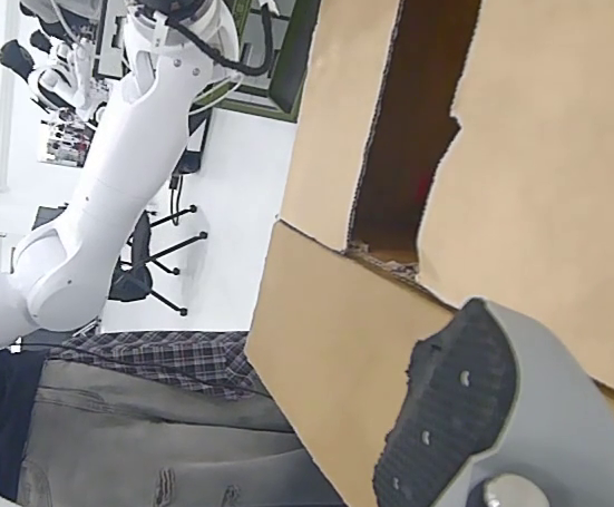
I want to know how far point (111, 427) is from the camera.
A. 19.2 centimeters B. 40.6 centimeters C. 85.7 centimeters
C
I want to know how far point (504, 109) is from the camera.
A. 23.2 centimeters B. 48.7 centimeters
A
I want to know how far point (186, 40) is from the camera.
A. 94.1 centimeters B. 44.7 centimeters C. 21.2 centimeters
B
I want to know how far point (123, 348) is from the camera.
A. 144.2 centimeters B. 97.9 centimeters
B
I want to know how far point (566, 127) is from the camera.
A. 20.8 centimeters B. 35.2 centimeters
A
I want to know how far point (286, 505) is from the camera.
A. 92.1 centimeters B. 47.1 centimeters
A
